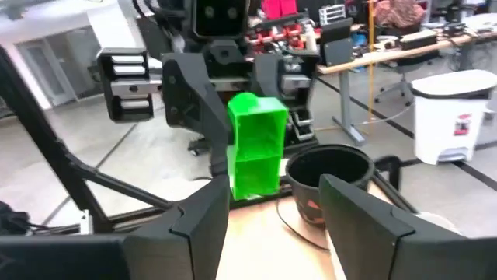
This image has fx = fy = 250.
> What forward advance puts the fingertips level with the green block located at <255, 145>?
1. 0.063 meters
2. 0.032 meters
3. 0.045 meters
3.
